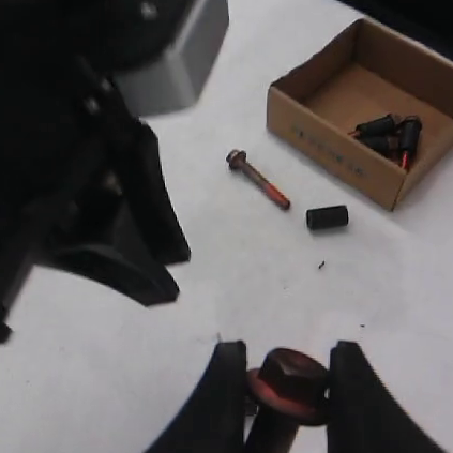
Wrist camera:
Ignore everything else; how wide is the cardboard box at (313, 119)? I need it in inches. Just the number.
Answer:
6.4
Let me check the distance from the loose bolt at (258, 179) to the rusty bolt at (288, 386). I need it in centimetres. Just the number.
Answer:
38.4
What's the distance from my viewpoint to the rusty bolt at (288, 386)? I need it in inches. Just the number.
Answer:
3.9
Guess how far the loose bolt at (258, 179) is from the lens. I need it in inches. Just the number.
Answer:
18.8
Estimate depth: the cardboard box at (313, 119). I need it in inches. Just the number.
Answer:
18.2
